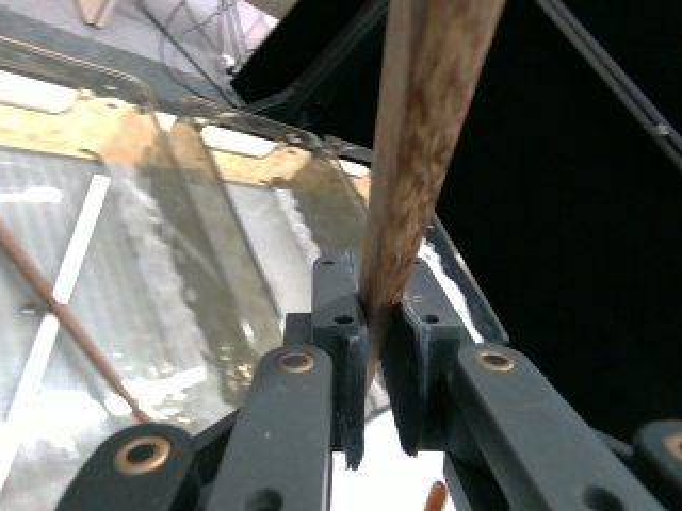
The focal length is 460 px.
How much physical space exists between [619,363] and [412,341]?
127.5 cm

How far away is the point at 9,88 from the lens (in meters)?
0.269

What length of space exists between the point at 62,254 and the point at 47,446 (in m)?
0.116

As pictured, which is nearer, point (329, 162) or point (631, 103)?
point (329, 162)

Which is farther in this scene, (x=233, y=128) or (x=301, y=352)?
(x=233, y=128)

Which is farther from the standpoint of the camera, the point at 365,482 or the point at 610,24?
the point at 610,24

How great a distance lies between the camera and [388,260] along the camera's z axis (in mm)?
76

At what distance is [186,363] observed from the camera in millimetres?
287

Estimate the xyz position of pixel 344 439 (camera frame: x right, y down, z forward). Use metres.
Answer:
(0.000, 0.032, 0.080)

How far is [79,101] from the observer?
300 mm

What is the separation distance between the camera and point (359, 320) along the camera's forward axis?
8.3cm

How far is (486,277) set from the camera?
4.276 feet

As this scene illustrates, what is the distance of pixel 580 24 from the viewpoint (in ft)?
3.763

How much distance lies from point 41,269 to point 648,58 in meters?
1.280

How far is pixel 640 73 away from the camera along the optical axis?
108.5 centimetres

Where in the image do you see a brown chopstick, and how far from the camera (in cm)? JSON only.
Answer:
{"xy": [425, 137], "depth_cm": 5.5}

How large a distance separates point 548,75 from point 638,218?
42.1 cm

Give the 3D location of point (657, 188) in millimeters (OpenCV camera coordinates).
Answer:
(731, -155, 1082)
